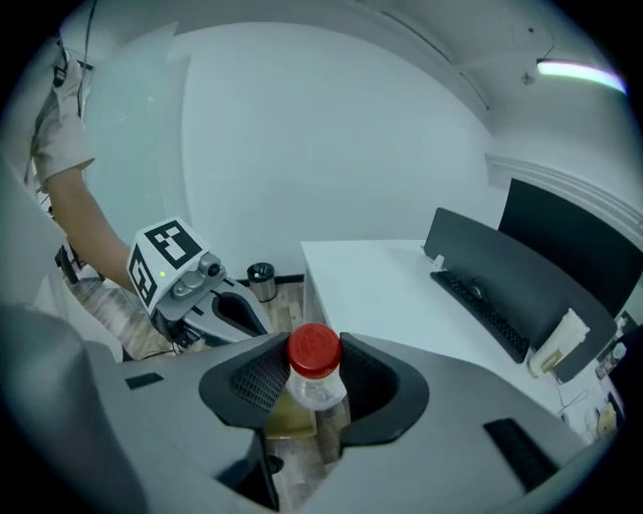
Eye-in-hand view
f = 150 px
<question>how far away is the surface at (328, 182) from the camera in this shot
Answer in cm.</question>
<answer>120.5</answer>
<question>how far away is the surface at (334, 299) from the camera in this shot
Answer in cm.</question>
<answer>40.8</answer>
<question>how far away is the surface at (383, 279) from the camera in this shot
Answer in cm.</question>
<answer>50.6</answer>
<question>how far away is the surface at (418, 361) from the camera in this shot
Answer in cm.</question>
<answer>5.6</answer>
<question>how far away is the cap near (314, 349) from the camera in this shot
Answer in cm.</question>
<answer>9.2</answer>
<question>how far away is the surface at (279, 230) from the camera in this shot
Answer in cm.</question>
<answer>130.3</answer>
